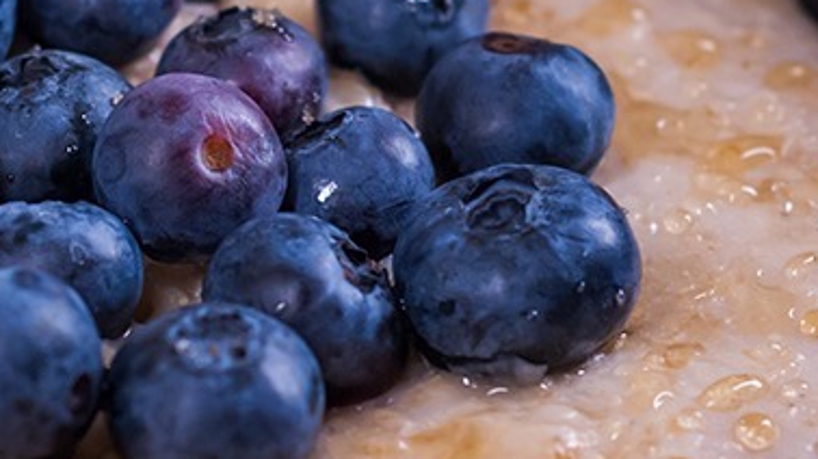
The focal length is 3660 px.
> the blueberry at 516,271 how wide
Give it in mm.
16 millimeters
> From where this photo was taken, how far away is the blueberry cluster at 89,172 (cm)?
25.4 centimeters
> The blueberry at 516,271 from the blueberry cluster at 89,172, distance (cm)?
3.3 centimeters
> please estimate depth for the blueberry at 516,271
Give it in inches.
9.4 inches
